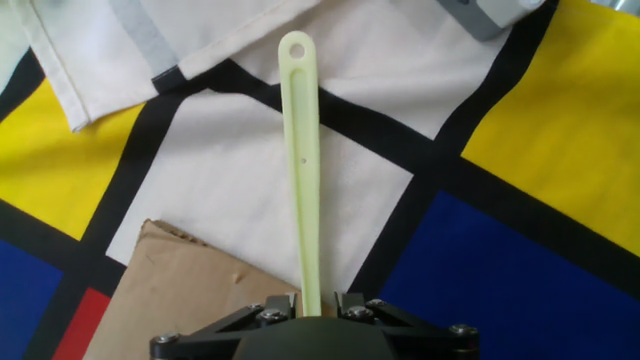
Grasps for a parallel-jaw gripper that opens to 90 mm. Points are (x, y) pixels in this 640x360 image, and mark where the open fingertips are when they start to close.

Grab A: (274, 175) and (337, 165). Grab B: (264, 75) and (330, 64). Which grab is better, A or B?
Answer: A

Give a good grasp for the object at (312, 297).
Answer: [[274, 176], [336, 173]]

